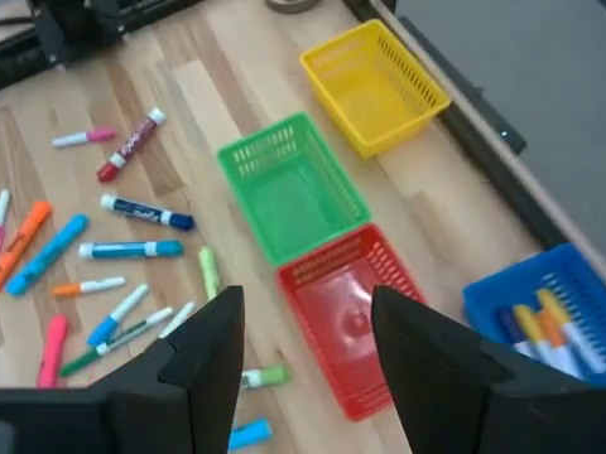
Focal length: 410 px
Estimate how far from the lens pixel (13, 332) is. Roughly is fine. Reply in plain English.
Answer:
About 17 inches.
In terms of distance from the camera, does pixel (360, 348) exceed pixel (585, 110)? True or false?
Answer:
false
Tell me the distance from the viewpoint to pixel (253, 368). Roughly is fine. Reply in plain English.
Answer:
Roughly 16 inches.
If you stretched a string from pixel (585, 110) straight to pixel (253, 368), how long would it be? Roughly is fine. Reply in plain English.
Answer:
About 64 inches.
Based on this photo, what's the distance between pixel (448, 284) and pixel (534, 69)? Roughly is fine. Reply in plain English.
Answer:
It comes to 60 inches.
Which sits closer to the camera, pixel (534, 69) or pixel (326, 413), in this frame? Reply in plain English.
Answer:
Closer: pixel (326, 413)
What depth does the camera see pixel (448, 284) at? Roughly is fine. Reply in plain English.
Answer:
Its depth is about 17 inches.
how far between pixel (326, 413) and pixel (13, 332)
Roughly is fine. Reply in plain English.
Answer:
Just about 14 inches.
